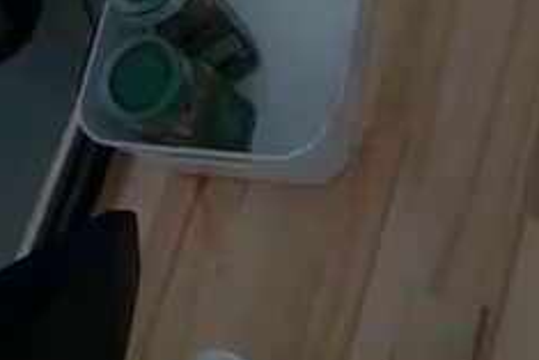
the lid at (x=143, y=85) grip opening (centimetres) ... 4.1
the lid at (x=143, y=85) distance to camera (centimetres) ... 35.1
